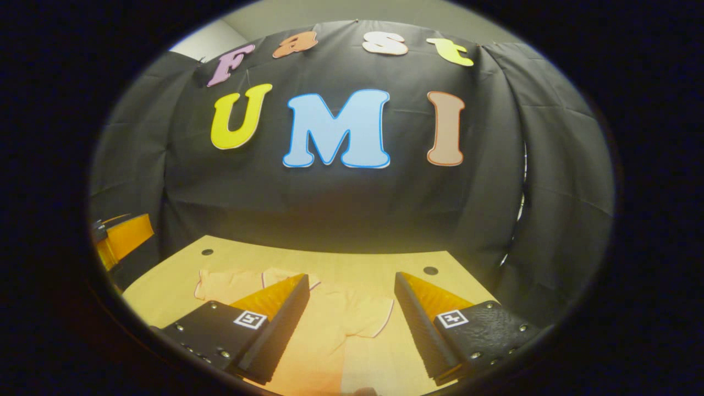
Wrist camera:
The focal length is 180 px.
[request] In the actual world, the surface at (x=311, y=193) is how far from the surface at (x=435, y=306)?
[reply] 53.9 cm
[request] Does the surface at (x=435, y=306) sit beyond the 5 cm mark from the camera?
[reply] yes
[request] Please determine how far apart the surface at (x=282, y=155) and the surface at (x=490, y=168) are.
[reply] 76.1 cm
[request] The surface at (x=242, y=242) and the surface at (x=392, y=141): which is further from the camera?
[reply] the surface at (x=242, y=242)
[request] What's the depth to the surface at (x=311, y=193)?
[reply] 57.3 cm
